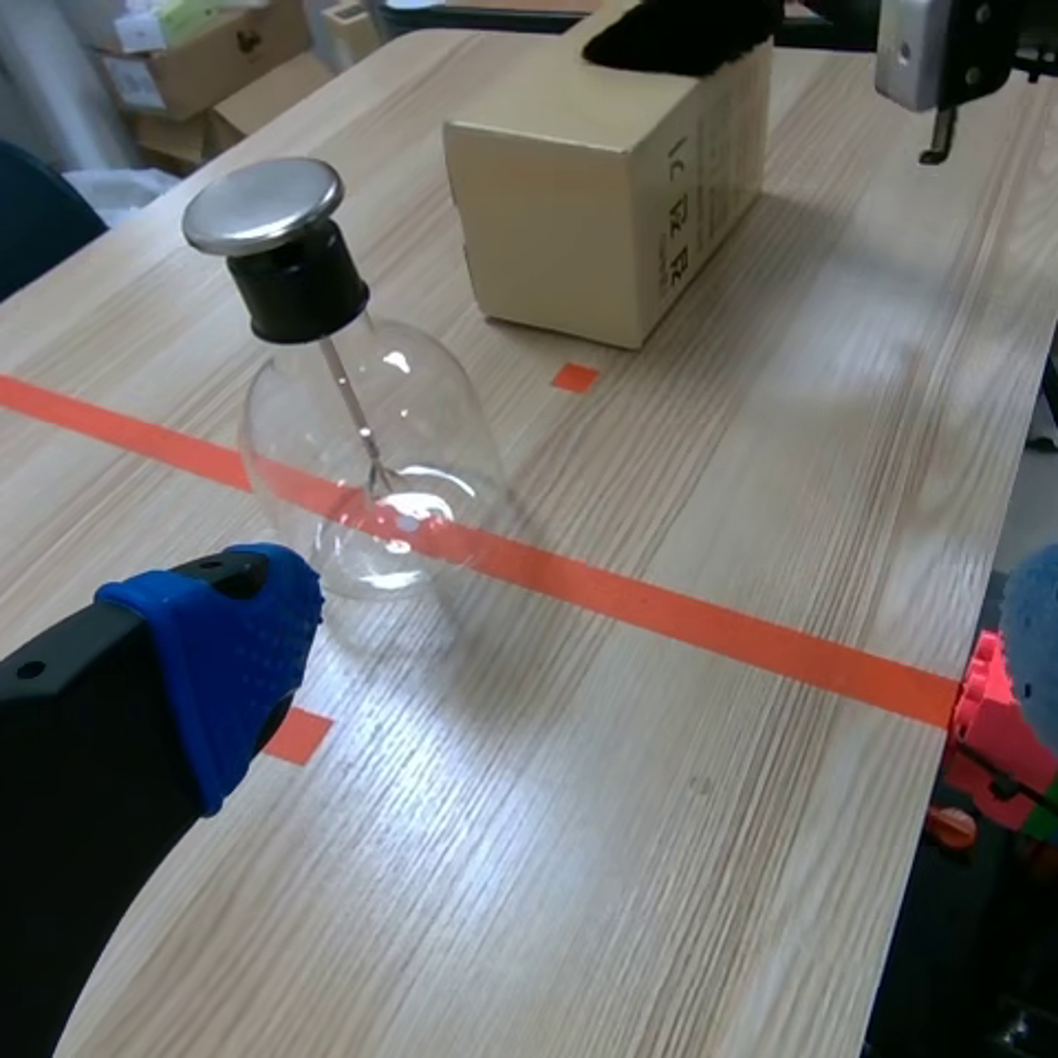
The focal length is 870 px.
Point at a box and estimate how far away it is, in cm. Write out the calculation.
Position in the image: (598, 181)
Endpoints: (562, 330), (622, 70)
Span in the image = √((622 - 562)² + (330 - 70)²) = 267 px
True span ≈ 12.4 cm
Depth = focal length · true span / span in the image = 870 · 12.4 / 267 = 40.4 cm
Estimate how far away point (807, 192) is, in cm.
52.1
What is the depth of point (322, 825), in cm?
28.9
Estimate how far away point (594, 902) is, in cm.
26.4
